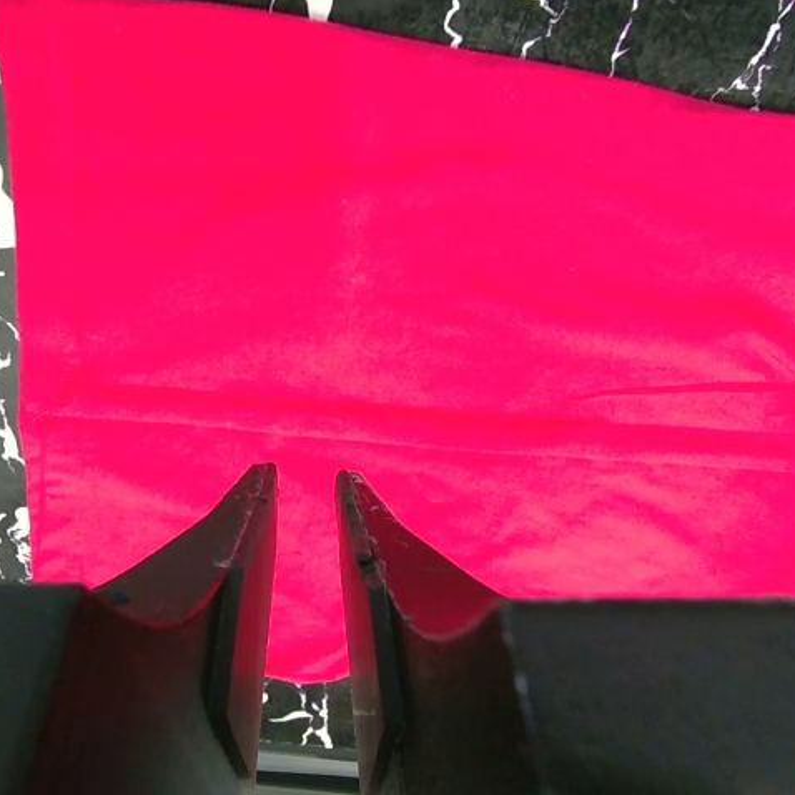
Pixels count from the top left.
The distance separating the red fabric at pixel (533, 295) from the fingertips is 129 millimeters.
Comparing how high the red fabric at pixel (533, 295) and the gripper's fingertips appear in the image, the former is higher.
